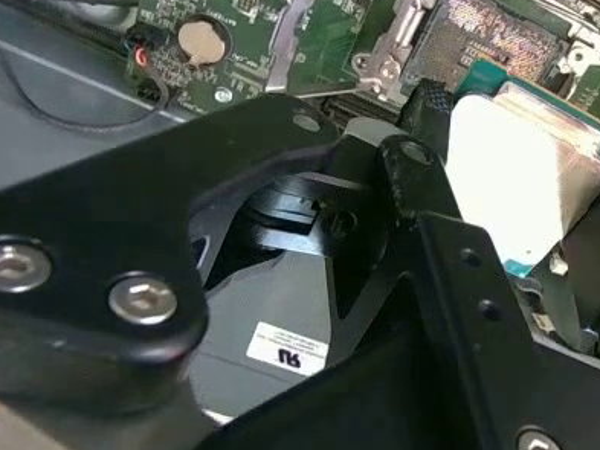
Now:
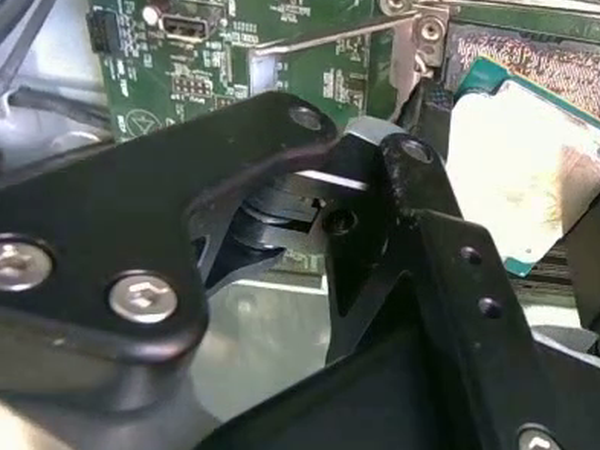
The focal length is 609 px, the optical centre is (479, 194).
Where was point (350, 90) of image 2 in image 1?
[356, 5]
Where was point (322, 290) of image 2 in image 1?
hidden
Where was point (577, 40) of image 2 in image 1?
[536, 23]
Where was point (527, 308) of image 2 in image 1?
hidden
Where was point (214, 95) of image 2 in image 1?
out of view
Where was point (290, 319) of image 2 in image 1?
hidden
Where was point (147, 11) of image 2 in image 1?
out of view
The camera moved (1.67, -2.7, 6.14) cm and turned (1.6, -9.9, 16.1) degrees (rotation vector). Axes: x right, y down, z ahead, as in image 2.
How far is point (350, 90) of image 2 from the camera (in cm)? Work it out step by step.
Same point in image 1: (356, 5)
Lens distortion: small
Corrected for the turn = (356, 5) rotated by (-1.6, 9.9, -16.1) degrees = (419, 54)
Shift in x = 419 - 350 = 69 px
Pixels from centre = 419 - 479 = -60 px
Depth = (focal length · move right - pixels from centre · move ahead) / shift = (609 · 1.67 - (-60) · 6.14) / 69 = (1017.03 - (-368.4)) / 69 = 1385.43 / 69 = 20.1 cm
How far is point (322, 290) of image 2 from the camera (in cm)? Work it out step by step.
Same point in image 1: hidden, so can't triangulate
Depth by eye ≈ 24.9 cm
